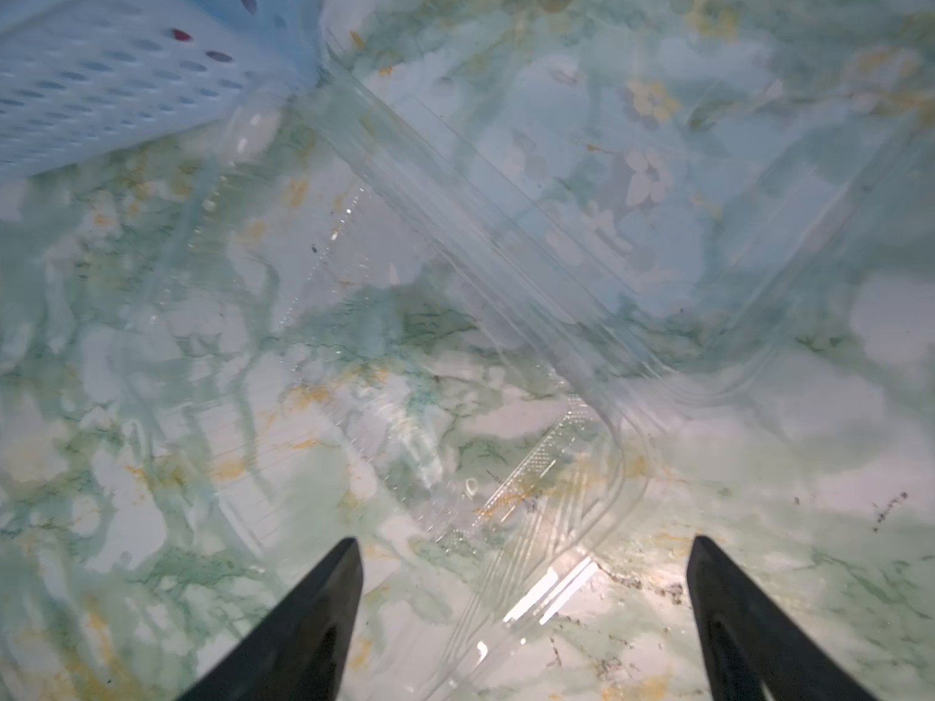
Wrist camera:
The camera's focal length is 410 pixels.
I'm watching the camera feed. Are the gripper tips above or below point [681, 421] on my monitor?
The gripper tips appear below point [681, 421] in the 2D image.
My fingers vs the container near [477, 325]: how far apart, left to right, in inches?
0.7 in to the left, approximately.
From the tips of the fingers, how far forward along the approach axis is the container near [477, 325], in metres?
Estimated 0.094 m.
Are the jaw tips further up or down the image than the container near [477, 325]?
The jaw tips are further down in the image.
